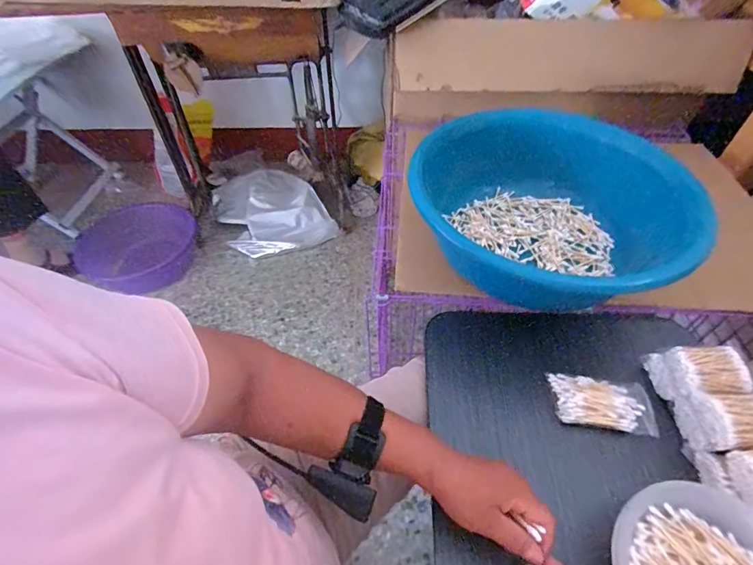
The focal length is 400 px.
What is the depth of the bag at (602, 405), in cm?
50.2
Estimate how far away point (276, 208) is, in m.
1.44
